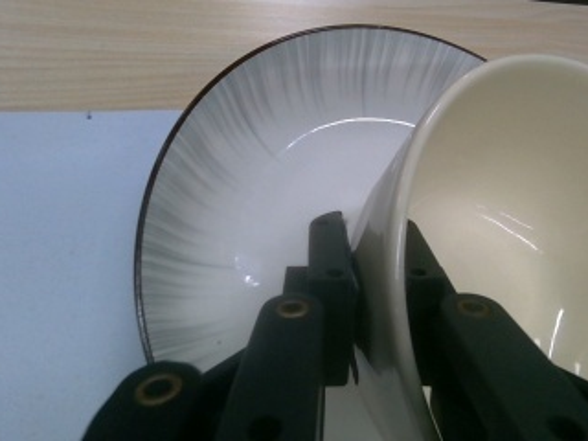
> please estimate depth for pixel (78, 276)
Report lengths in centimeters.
About 13.2 cm
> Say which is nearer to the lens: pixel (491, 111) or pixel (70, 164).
Pixel (491, 111)
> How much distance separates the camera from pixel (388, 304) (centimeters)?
About 6.9 cm
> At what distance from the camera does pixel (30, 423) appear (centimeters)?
About 11.7 cm
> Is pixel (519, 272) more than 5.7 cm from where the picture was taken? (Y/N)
Y
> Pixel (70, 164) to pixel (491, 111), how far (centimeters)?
About 13.6 cm
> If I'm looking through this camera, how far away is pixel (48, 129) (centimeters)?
About 14.6 cm
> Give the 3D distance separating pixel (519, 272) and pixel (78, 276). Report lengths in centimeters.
About 14.8 cm
